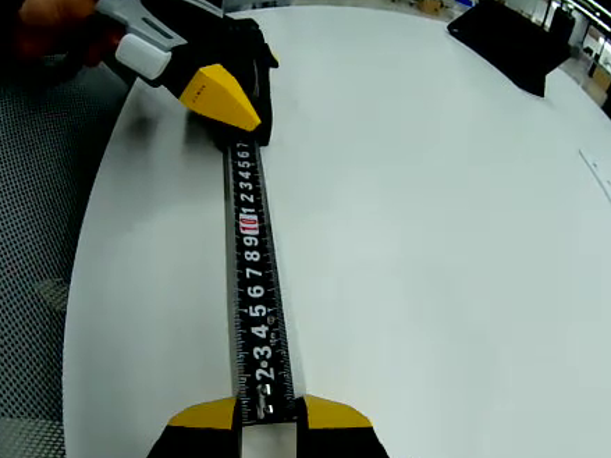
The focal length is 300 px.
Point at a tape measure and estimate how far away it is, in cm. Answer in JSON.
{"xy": [265, 391], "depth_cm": 10.8}
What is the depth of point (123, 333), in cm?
14.2
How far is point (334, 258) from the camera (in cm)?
15.8
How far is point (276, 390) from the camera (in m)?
0.109
